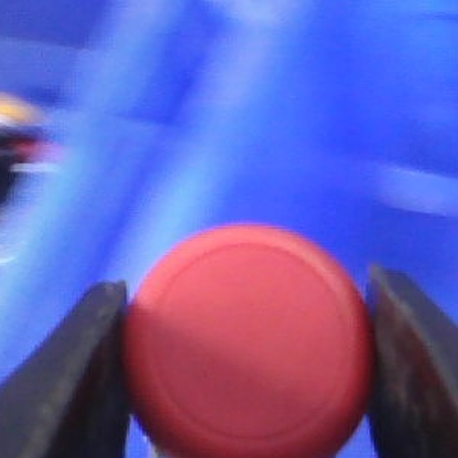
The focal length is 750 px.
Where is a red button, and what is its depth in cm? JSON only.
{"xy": [249, 351], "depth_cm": 10.4}
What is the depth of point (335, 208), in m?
0.32
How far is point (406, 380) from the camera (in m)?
0.09
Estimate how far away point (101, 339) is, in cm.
9.4
